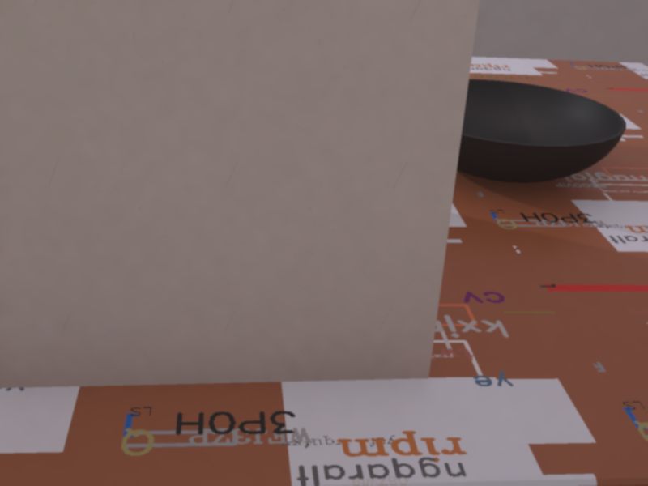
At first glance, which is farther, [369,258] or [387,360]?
[387,360]

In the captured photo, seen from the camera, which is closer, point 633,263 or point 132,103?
point 132,103

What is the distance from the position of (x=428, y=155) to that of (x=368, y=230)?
44 mm

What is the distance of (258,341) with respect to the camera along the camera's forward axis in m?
0.417

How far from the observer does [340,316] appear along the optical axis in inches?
16.42

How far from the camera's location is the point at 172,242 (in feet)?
1.276

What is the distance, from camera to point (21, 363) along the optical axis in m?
0.406

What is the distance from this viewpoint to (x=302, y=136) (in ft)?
1.230

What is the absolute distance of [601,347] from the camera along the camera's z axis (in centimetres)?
47.8

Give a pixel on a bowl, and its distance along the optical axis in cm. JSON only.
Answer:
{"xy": [533, 125], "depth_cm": 78.6}

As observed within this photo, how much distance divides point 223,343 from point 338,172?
0.332 ft

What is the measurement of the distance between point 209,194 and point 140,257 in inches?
1.72

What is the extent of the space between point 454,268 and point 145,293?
0.748ft

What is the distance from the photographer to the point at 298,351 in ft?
1.387

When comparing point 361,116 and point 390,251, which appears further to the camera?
point 390,251

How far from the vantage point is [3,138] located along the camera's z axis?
35.9 centimetres

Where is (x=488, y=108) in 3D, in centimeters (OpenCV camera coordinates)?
(15.1, -12.4, 79.8)

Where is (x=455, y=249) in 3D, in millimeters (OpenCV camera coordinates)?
(88, 4, 581)
